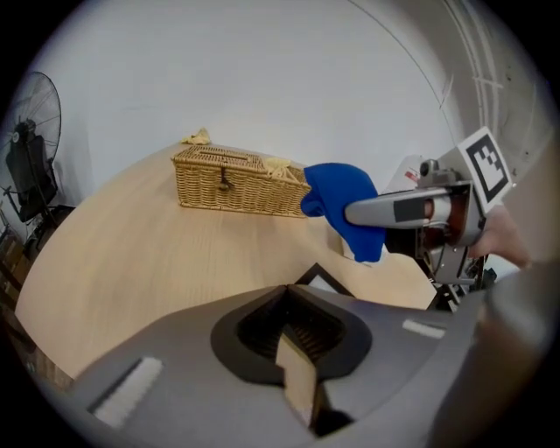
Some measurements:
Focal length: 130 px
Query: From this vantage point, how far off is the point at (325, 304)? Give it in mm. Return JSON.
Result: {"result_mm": 68}
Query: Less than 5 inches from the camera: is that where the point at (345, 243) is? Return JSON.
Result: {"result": false}
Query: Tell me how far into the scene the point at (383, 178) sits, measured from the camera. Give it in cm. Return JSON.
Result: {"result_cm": 112.3}
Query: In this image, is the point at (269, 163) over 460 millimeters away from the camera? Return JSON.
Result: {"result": false}
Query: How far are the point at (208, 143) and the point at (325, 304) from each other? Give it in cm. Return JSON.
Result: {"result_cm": 95.4}
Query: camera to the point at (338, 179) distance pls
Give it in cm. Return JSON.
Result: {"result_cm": 13.0}
